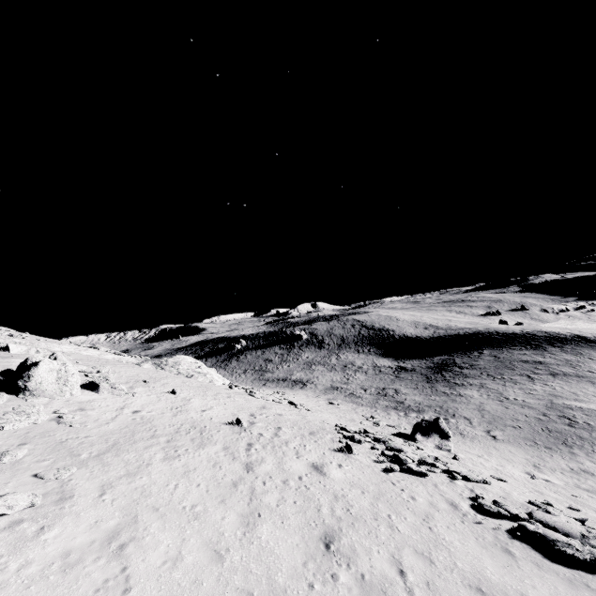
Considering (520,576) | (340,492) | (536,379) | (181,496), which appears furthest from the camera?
(536,379)

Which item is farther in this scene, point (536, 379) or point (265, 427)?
point (536, 379)

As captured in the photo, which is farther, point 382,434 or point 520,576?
point 382,434

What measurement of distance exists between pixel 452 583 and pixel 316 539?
3765mm

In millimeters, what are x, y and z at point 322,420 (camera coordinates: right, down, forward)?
(2081, 10474, 25525)

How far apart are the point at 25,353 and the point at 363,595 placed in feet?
107

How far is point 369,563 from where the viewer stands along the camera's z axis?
8422 mm

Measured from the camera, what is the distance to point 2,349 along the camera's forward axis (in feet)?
85.8

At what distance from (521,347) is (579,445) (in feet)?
141

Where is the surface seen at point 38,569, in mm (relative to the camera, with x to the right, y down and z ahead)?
(-5912, 6214, 6836)

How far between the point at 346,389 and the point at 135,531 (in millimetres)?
50255

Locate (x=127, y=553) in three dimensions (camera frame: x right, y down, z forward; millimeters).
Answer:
(-4383, 6576, 7683)

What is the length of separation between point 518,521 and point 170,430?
52.8ft

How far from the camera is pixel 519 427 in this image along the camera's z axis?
28.5m

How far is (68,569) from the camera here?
22.9 ft

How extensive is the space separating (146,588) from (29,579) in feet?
8.17

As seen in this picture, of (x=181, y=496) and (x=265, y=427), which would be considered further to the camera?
(x=265, y=427)

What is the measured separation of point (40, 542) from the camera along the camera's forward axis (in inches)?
297

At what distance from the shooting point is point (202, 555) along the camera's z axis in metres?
7.99

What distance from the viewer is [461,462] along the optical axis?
20.5m

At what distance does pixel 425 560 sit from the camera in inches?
343

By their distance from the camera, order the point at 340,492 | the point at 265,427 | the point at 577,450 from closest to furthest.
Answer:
the point at 340,492
the point at 265,427
the point at 577,450

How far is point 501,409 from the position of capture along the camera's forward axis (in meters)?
33.3
